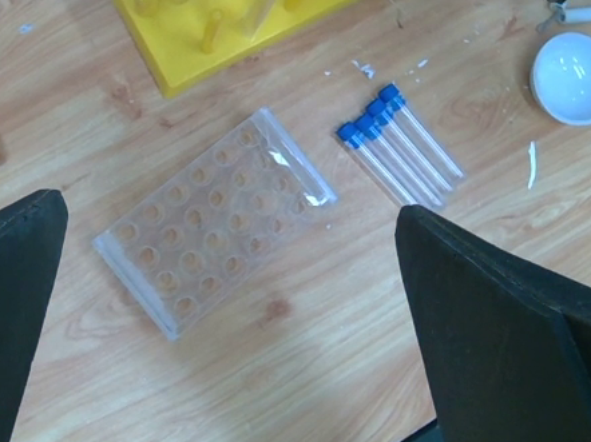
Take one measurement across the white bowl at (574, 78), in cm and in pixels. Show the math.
Actual span: about 6.7 cm
Edges: (574, 32), (574, 126)
Span in pixels = 126 - 32 = 94 px
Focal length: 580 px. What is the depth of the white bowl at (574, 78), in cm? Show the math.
Distance = focal length * actual span / span in pixels = 580 * 6.7 / 94 = 41.3 cm
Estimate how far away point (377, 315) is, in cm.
38.3
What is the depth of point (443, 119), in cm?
40.5
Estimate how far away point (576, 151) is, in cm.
41.4
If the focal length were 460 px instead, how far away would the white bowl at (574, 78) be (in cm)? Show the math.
Distance = focal length * actual span / span in pixels = 460 * 6.7 / 94 = 32.8 cm
